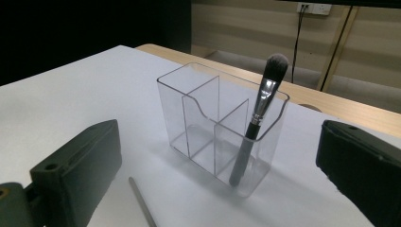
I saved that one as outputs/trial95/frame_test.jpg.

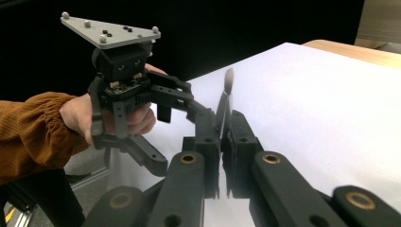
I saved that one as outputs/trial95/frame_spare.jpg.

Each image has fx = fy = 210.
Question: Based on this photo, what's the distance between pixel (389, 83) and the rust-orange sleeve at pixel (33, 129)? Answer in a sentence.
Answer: The 3D distance between pixel (389, 83) and the rust-orange sleeve at pixel (33, 129) comes to 50.5 cm.

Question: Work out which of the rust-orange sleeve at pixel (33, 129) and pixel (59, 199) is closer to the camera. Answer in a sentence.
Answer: From the camera's viewpoint, the closer of the rust-orange sleeve at pixel (33, 129) and pixel (59, 199) is the rust-orange sleeve at pixel (33, 129).

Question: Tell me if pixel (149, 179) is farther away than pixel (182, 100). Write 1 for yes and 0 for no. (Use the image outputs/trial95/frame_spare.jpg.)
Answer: 1

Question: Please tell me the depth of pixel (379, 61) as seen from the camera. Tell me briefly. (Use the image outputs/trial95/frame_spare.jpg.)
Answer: The distance from the camera to pixel (379, 61) is 41.3 cm.

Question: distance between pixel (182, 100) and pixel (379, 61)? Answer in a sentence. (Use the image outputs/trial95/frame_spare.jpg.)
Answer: The direct distance between pixel (182, 100) and pixel (379, 61) works out to 43.4 cm.

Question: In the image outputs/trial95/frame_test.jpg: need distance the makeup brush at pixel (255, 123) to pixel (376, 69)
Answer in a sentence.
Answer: distance from the makeup brush at pixel (255, 123) to pixel (376, 69) is roughly 134.3 cm

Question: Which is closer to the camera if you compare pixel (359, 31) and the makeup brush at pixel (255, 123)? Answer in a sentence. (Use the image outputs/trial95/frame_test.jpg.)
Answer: Of pixel (359, 31) and the makeup brush at pixel (255, 123), the shallower in depth is the makeup brush at pixel (255, 123).

